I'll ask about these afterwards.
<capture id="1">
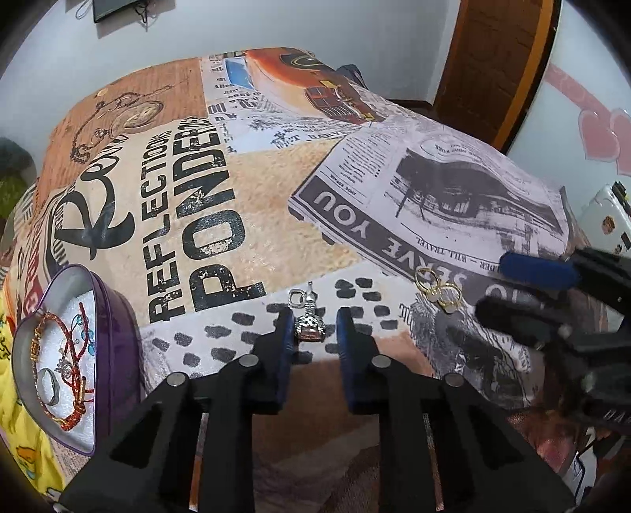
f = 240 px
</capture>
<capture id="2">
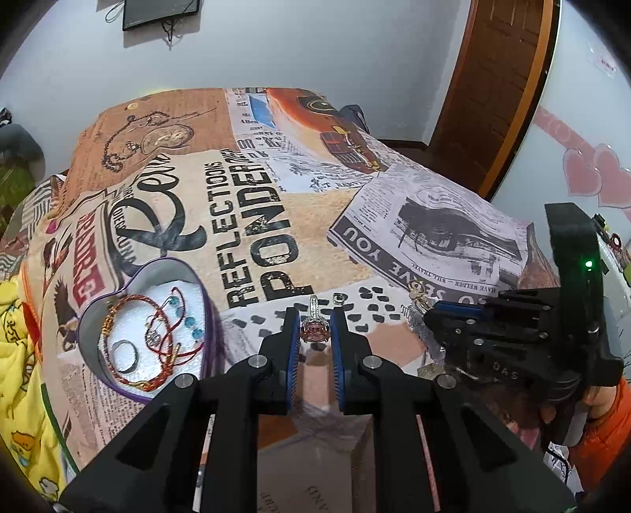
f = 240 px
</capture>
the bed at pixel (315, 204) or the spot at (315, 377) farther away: The bed at pixel (315, 204)
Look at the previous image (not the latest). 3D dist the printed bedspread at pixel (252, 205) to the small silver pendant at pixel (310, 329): 8 centimetres
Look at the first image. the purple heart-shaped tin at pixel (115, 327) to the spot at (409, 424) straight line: 13 centimetres
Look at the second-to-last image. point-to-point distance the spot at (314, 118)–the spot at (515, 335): 31 centimetres
